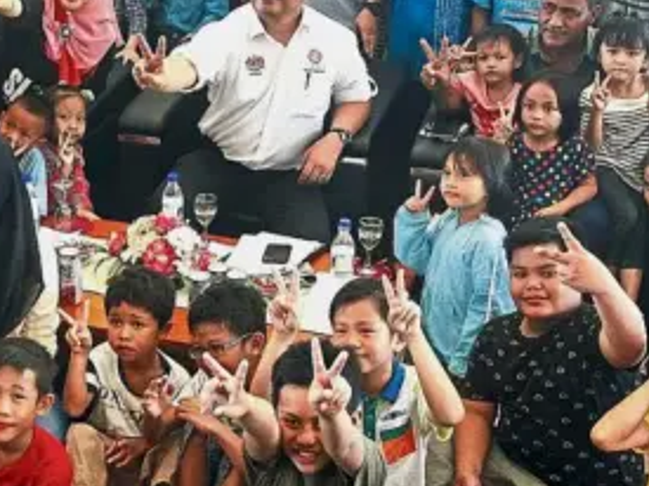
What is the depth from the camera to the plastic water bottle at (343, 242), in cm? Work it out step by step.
Edge pixels: (343, 217), (344, 275)
True span across the view ≈ 17.5 cm
Apparent span = sqrt((344 - 343)^2 + (275 - 217)^2) = 58 px
Focal length ≈ 1250 px
Distance = focal length * true span / apparent span = 1250 * 17.5 / 58 = 377.2 cm
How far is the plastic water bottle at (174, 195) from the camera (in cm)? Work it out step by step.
Edge pixels: (172, 171), (172, 217)
True span across the view ≈ 15.7 cm
Apparent span = 217 - 171 = 46 px
Distance = focal length * true span / apparent span = 1250 * 15.7 / 46 = 426.6 cm
